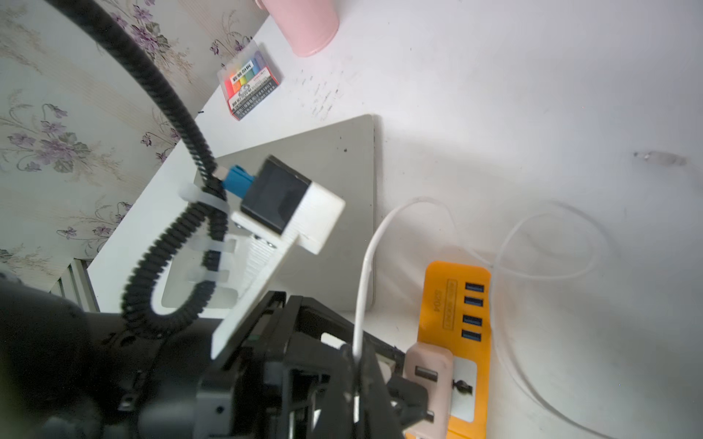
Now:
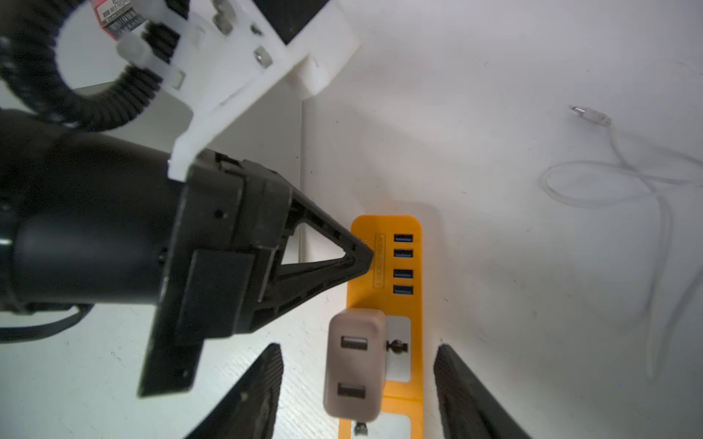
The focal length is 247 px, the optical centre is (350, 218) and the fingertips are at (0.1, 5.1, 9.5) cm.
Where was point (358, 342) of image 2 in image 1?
[430, 374]
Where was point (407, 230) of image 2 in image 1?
[478, 280]
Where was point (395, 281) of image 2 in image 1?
[464, 326]
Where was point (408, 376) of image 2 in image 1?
[471, 417]
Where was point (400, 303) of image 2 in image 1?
[468, 347]
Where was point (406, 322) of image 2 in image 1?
[472, 366]
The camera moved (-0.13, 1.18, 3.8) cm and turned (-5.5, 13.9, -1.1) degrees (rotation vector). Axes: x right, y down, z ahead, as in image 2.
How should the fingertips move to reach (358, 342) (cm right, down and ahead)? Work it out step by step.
Same point in image 1: (430, 374)
Lens distortion: small
Corrected for the turn = (430, 374) rotated by (5.5, -13.9, 1.1) degrees = (363, 338)
Parallax in x = 363 − 358 = 5 px, too small to triangulate
Depth by eye ≈ 13.3 cm
Right of the camera ≈ 0.4 cm
Down from the camera ≈ 6.2 cm
Offset = (right, down, depth) − fingertips = (0.4, 6.2, 13.3) − (0.1, 5.1, 9.5) = (0.3, 1.1, 3.8) cm
Between the fingers? no
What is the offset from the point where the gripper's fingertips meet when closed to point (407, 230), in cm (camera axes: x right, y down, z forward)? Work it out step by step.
Same point in image 1: (478, 280)
Lens distortion: small, but non-square pixels can throw off triangulation
Depth by eye ≈ 17.1 cm
Right of the camera = (x − centre x) × depth / focal length = (407 − 350) × 17.1 / 247 = 3.9 cm
Down from the camera = (y − centre y) × depth / focal length = (230 − 218) × 17.1 / 247 = 0.8 cm
Offset = (right, down, depth) − fingertips = (3.9, 0.8, 17.1) − (0.1, 5.1, 9.5) = (3.8, -4.3, 7.6) cm
Between the fingers? no
